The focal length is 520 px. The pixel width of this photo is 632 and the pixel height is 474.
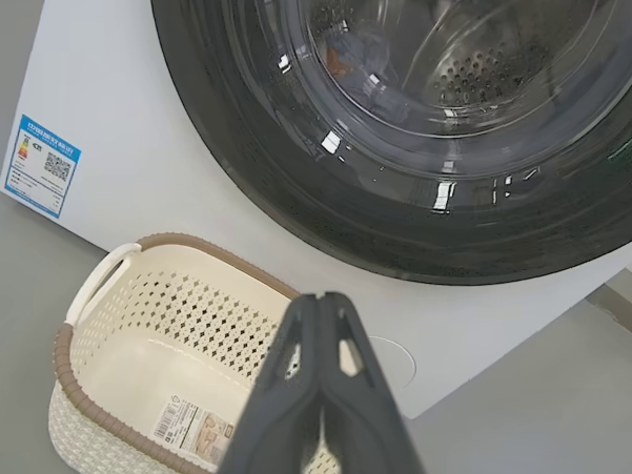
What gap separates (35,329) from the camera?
1.660ft

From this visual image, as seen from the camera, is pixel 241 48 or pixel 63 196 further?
pixel 63 196

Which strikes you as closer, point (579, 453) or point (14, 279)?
point (14, 279)

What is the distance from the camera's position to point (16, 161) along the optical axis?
53.5 cm

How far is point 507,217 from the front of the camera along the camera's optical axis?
1.429 feet

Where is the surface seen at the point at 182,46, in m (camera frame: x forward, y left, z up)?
(0.404, 0.106, 0.151)

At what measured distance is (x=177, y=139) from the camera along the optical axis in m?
0.484

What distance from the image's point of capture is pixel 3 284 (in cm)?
51.8

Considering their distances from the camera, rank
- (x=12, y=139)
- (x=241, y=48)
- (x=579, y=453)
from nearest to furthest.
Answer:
(x=241, y=48) → (x=12, y=139) → (x=579, y=453)

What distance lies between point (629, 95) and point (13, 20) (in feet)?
2.817

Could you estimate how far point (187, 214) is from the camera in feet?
1.757

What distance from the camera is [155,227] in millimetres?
553

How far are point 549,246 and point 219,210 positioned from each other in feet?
1.031

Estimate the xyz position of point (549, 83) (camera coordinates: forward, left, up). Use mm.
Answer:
(418, -196, 129)

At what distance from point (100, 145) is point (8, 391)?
0.776 ft

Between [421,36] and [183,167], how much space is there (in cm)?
25.3

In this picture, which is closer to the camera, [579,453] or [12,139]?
[12,139]

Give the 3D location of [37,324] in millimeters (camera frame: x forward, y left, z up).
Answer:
(511, 273, -86)

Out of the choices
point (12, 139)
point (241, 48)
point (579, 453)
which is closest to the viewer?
point (241, 48)

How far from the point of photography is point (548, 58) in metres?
0.409

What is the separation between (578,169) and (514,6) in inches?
5.59

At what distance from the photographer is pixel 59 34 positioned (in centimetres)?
44.4

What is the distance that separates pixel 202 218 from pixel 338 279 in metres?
0.156
